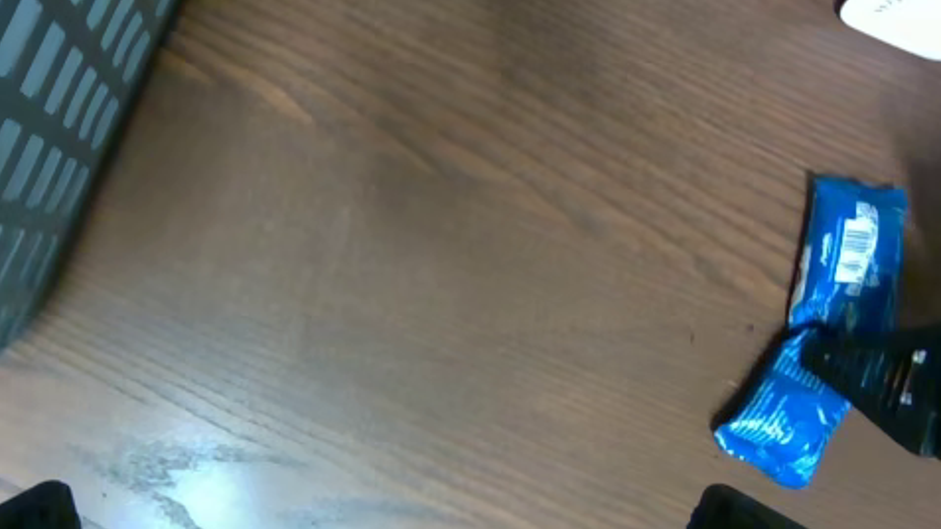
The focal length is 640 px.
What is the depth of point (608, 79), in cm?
38.3
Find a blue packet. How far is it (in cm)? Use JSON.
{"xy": [780, 429], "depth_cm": 36.6}
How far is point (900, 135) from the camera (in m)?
0.399
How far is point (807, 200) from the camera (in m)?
0.393
